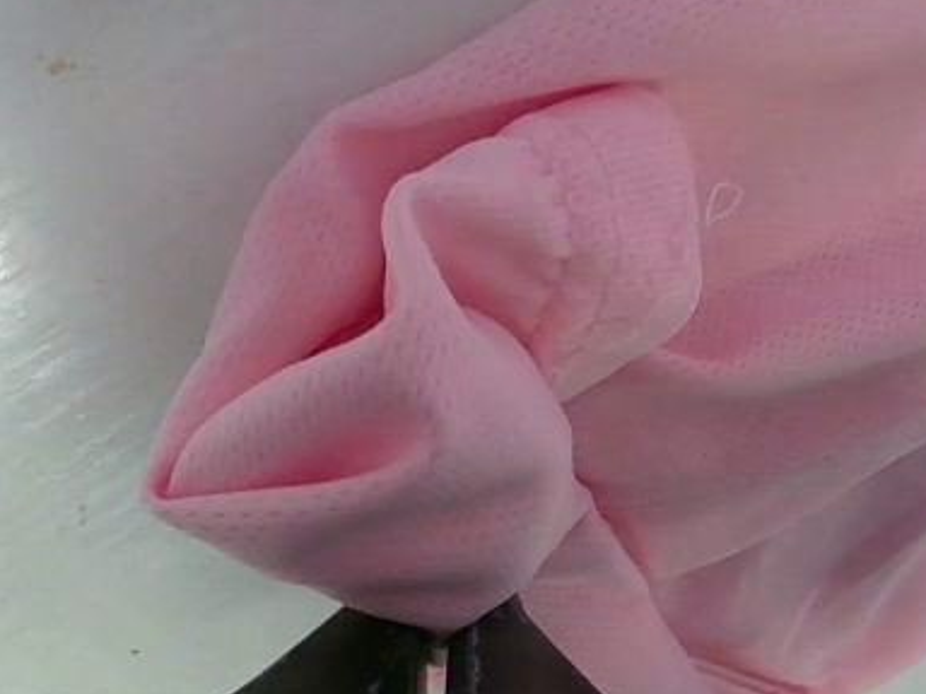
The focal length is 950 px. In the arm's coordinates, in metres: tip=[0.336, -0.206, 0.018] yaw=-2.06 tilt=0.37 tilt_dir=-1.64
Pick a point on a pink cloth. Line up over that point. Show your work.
Pink cloth: at (787, 300)
Where the gripper would land: (443, 527)
Error right in the image ≈ 0.052 m
Error up in the image ≈ 0.036 m
Image right, in the arm's axes = (cos(yaw), sin(yaw)) = (cos(-2.06), sin(-2.06)) = (-0.470, -0.883)
Image up, in the arm's axes = (-sin(yaw), cos(yaw)) = (0.883, -0.470)
Move = error right × image right + error up × image up = 0.052 × (-0.470, -0.883) + 0.036 × (0.883, -0.470) = (0.007, -0.063) m
Target = tip + move = (0.336, -0.206) + (0.007, -0.063) = (0.343, -0.269) m
Distance to move = √(0.007² + (-0.063)²) = 0.063 m
Already lined up (within 0.02 m)? 0.063 ≥ 0.02, so no
